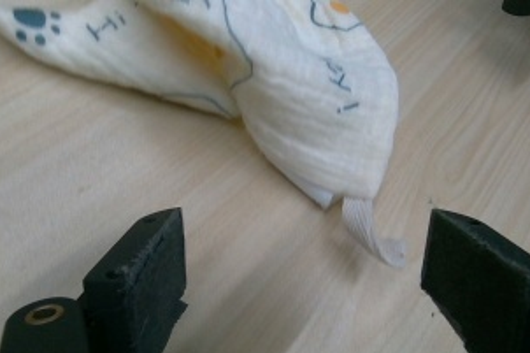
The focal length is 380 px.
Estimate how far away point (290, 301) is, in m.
0.133
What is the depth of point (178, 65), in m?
0.131
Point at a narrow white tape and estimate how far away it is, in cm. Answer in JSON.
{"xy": [372, 234], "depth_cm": 14.3}
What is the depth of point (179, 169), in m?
0.136
